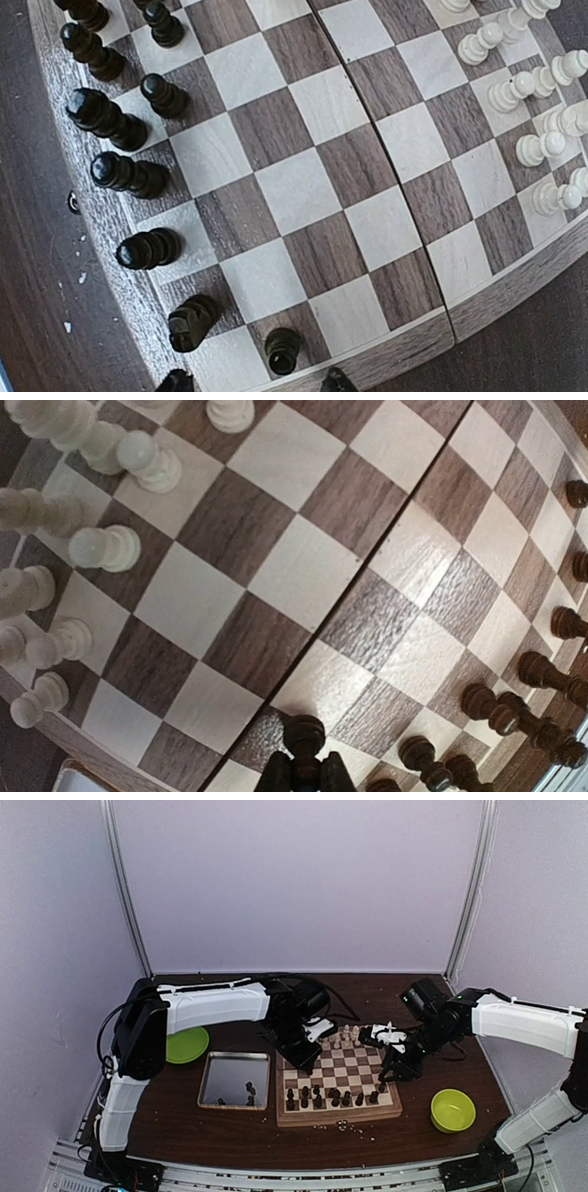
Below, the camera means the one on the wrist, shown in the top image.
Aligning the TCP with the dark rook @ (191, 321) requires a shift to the left.
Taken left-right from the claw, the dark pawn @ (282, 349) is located 1 cm right.
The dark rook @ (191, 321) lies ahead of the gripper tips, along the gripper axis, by 4 cm.
